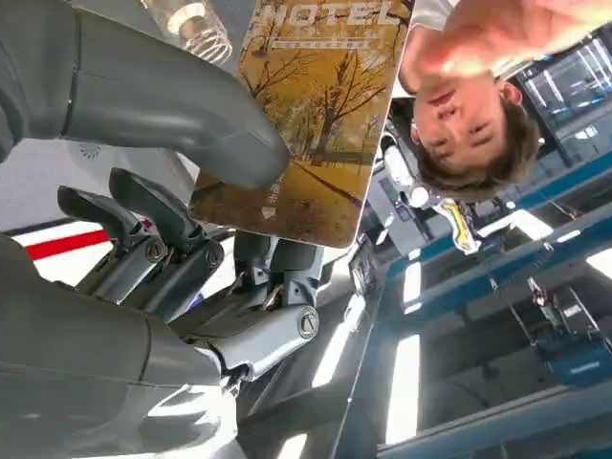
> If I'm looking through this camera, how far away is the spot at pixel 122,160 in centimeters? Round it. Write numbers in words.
One hundred thirty-six centimetres.
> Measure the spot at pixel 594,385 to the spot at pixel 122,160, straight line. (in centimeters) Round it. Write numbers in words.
Two hundred thirty centimetres.
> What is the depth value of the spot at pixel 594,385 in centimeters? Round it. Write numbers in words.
Two hundred three centimetres.
